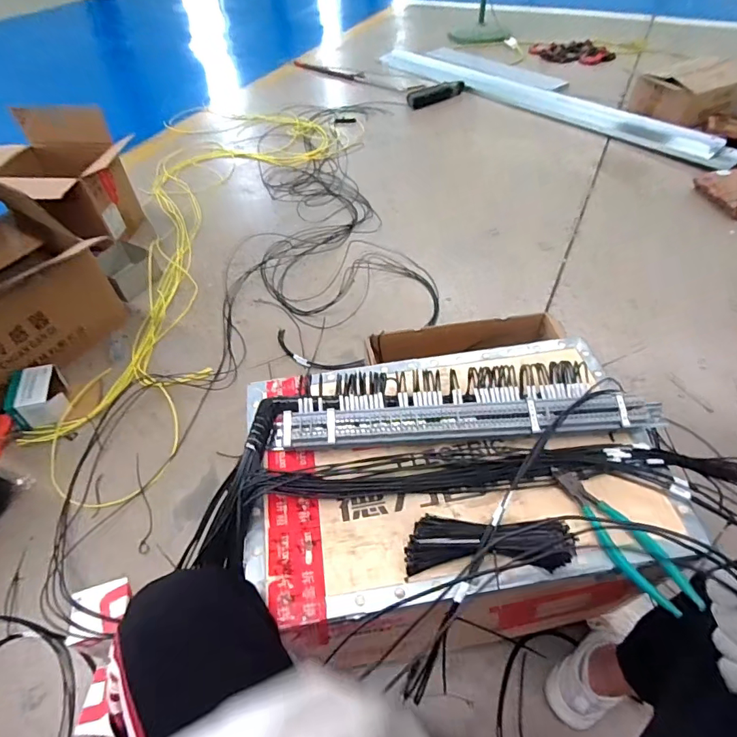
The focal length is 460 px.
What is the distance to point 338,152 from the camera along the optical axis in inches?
84.75

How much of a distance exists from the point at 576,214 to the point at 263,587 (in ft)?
5.716

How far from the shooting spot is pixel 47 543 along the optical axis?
95.3 cm

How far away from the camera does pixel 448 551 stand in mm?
491

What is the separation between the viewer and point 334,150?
217.6cm

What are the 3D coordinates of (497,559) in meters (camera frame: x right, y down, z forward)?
(0.135, 0.201, 0.483)

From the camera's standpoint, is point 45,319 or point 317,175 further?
point 317,175

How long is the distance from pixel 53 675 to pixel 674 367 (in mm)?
1538

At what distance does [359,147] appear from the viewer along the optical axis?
86.88 inches

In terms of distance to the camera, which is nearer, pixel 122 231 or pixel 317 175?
pixel 122 231

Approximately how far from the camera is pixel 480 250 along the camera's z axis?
1.554 meters

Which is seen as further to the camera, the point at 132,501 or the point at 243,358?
the point at 243,358

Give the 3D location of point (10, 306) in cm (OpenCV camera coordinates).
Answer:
(-85.5, -14.9, 109.7)

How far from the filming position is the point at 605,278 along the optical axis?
1.429 m

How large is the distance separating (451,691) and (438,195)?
5.675ft

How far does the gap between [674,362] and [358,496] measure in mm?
1109

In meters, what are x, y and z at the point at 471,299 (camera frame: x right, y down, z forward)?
(0.319, -0.215, 1.427)

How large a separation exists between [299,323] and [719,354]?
3.762ft

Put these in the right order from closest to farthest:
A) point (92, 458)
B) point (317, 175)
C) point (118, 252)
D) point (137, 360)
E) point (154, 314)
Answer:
1. point (92, 458)
2. point (137, 360)
3. point (154, 314)
4. point (118, 252)
5. point (317, 175)

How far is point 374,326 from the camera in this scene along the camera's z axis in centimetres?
132.3

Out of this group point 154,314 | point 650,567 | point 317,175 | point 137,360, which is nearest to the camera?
point 650,567

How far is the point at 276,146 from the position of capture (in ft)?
7.304

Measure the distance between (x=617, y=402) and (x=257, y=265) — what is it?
1.266 m
